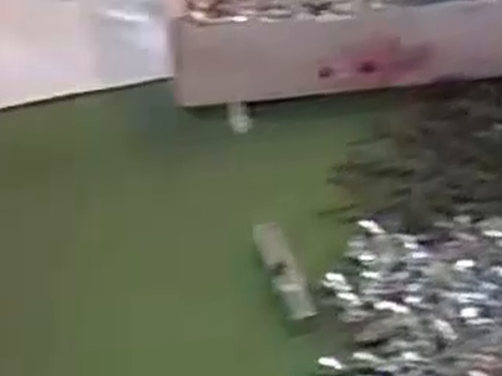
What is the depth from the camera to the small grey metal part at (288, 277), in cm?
41.3
